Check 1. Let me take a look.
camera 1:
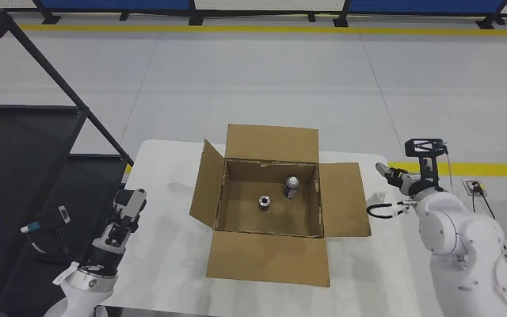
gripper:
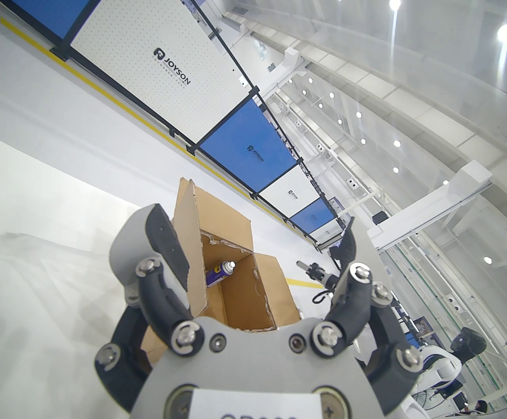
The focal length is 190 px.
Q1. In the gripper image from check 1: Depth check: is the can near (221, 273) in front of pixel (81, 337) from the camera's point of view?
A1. no

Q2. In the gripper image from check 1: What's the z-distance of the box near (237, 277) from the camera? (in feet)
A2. 2.0 feet

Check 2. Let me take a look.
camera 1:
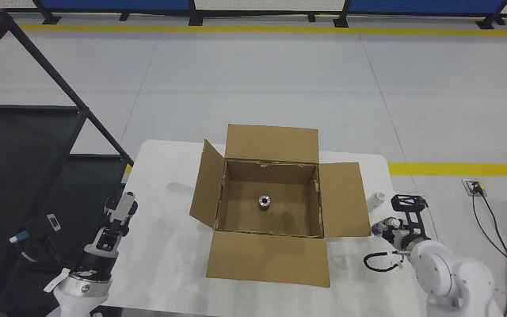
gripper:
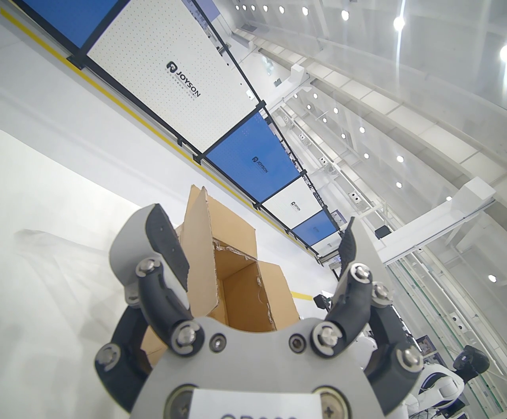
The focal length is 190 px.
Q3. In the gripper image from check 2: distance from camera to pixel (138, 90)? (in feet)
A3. 6.4 feet

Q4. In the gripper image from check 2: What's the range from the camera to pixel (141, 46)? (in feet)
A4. 5.6 feet

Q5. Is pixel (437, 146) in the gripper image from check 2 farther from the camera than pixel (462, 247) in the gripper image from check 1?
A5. no

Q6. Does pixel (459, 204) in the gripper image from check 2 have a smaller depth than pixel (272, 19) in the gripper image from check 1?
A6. yes

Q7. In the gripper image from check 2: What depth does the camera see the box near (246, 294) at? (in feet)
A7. 1.9 feet

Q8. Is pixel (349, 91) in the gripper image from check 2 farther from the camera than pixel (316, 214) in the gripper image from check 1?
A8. yes

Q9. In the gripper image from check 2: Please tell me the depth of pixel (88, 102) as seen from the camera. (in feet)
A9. 4.9 feet

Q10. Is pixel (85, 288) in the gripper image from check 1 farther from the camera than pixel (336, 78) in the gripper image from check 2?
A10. no

